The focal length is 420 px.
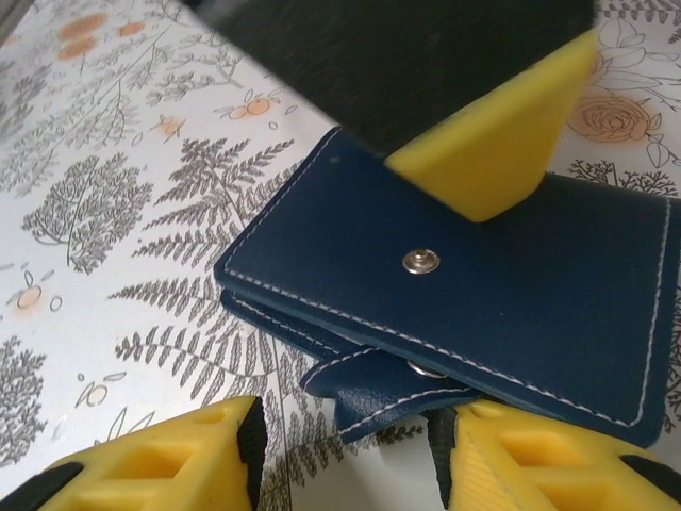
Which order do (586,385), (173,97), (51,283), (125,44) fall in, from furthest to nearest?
(125,44) > (173,97) > (51,283) > (586,385)

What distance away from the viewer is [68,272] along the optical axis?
153 mm

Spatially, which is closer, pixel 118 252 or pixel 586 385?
pixel 586 385

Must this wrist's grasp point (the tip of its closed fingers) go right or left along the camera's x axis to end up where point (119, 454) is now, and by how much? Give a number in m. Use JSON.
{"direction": "left", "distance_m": 0.037}

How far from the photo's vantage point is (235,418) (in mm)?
77

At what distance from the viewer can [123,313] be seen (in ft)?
0.446

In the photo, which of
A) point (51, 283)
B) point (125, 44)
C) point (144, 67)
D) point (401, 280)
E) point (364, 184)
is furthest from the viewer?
point (125, 44)

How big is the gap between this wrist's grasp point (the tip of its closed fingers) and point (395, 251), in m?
0.039

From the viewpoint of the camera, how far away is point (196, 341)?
0.408ft

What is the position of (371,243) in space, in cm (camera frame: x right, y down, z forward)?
(0.7, -0.3, 10.6)

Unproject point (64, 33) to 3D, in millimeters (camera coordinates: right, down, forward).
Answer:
(-211, -168, 311)

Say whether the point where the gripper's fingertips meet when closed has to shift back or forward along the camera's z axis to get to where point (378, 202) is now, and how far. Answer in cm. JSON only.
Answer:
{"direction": "forward", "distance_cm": 2.2}

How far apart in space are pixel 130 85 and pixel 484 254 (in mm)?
229

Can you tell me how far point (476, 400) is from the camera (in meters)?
0.084

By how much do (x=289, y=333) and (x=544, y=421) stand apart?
0.062 meters

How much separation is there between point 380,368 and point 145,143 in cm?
16.6

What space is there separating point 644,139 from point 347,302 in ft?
0.390

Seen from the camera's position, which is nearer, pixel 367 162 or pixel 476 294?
pixel 476 294

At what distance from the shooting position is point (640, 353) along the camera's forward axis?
7.8cm

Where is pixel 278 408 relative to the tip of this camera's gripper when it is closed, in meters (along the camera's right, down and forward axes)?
(-0.018, 0.004, 0.014)

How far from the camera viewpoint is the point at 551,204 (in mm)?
105

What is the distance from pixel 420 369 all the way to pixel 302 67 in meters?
0.063

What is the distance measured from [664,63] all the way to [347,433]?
18.1 cm

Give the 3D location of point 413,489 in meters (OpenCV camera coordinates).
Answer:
(0.015, 0.051, 0.091)

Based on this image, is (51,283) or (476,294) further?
(51,283)

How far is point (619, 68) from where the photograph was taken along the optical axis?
0.162m

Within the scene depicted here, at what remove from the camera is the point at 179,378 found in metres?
0.118
